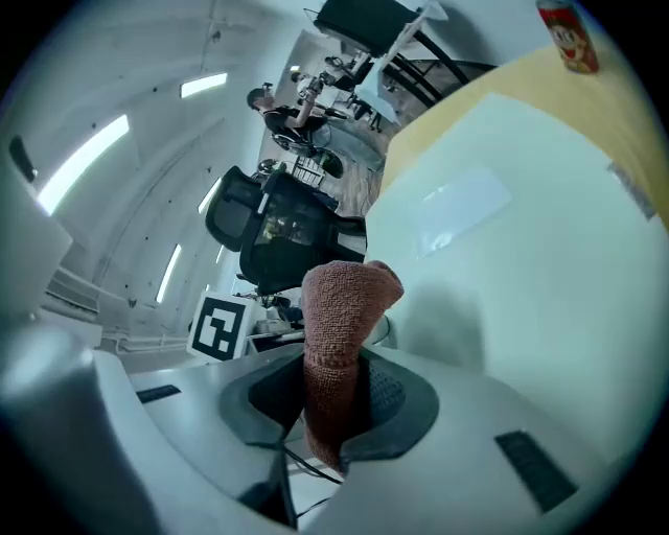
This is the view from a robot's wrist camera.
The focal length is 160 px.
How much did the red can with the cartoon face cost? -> Can't tell from the photo.
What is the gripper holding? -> It is holding a reddish-brown cloth.
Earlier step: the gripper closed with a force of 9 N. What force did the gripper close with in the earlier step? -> The gripper closed with a force of 9 N.
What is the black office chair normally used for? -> It is normally used for sitting on, such as at a desk.
Guess how far the surface at column 314, row 317 is from the lens. -> 8.0 centimeters.
